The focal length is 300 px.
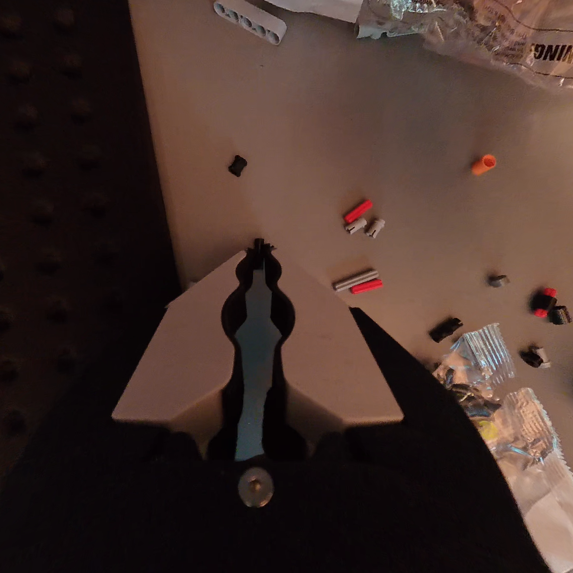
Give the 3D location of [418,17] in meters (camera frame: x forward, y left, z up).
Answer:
(0.141, -0.059, 0.124)

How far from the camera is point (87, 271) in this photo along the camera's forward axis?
122 mm

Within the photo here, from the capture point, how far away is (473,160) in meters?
0.172

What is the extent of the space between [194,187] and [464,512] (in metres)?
0.152

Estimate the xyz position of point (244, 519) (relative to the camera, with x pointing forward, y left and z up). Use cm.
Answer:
(4.6, 0.7, -3.5)

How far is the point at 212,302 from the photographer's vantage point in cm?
9.5

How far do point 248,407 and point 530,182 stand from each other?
0.193 m

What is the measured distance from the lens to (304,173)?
0.158m

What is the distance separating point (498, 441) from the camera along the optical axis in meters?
0.157

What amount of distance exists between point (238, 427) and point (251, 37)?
20.3 centimetres

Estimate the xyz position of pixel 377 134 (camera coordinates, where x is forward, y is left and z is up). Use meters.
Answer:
(0.165, -0.047, 0.082)

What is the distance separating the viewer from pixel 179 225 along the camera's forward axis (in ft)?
0.485

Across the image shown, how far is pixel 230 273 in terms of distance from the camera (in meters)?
0.109

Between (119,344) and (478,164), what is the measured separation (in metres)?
0.188

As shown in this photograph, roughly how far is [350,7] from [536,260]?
6.23 inches

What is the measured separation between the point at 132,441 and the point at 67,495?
1.2cm

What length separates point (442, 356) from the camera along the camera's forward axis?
6.10 inches

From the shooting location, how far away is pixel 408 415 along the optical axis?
0.068 m
